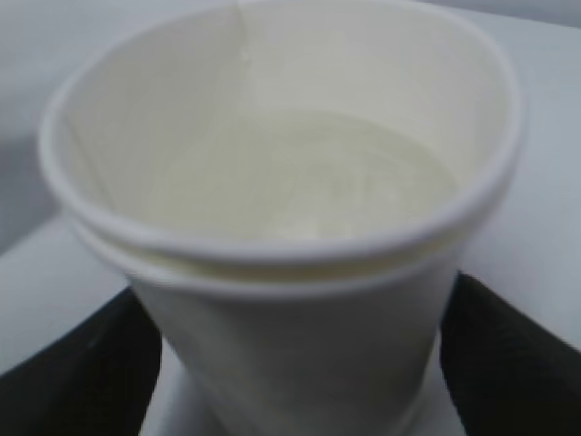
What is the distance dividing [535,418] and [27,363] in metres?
0.08

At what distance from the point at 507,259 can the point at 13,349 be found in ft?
0.52

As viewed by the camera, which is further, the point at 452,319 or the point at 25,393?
the point at 452,319

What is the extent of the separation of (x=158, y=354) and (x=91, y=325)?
0.03 m

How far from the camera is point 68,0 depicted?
434mm

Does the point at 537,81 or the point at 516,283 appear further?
the point at 537,81

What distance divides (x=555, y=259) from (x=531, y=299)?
0.77 inches

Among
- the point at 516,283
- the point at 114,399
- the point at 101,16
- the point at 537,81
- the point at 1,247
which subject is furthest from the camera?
the point at 101,16

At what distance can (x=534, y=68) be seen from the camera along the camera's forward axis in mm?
253

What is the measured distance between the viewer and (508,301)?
14.9 centimetres

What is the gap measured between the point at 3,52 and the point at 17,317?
265 millimetres

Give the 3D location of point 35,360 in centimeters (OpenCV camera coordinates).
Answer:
(-4.3, 2.4, 8.6)

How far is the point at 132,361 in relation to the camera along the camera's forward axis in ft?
0.34

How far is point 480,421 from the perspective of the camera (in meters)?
0.10

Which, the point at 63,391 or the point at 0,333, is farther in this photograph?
the point at 0,333

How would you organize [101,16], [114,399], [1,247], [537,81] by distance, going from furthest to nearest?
[101,16]
[537,81]
[1,247]
[114,399]

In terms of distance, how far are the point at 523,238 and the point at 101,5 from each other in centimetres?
38.5

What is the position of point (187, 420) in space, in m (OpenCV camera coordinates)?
(-0.027, 0.053, 0.133)

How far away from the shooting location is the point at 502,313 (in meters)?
0.10

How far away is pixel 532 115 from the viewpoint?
0.728 ft

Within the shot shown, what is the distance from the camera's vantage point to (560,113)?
0.22 m

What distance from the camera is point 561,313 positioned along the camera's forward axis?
0.14 meters

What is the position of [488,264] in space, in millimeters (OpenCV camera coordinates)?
(64, 15, 160)
